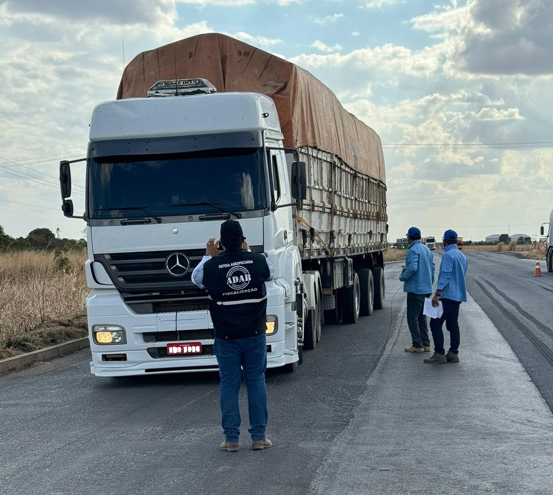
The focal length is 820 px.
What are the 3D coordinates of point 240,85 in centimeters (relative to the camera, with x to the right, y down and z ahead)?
(-50, -220, 1117)

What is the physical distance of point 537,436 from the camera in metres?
6.64

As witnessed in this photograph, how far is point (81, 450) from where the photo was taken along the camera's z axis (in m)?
6.54

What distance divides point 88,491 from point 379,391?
419cm

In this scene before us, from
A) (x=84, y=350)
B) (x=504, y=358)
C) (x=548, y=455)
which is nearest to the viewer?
(x=548, y=455)

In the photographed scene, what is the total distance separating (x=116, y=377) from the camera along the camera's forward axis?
34.4ft

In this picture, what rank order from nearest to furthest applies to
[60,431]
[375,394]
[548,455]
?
[548,455] → [60,431] → [375,394]

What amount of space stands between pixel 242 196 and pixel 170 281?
48.4 inches

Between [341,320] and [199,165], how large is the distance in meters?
7.76

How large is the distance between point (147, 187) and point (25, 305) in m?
6.50

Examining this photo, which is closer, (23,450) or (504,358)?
(23,450)

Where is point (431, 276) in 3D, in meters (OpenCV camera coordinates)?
(2.29, 0.43, 12.12)

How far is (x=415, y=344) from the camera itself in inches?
477

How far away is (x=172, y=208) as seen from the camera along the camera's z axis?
358 inches

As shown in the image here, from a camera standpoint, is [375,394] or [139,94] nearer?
[375,394]

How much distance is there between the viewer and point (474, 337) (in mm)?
13742

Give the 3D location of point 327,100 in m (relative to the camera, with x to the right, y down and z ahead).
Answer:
(0.86, -2.48, 13.80)

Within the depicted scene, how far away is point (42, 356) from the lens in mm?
12414

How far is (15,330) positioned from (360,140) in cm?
830

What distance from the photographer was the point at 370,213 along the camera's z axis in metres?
18.7

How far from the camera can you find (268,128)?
9.60 meters

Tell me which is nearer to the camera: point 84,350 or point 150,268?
point 150,268

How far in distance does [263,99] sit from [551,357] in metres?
5.28
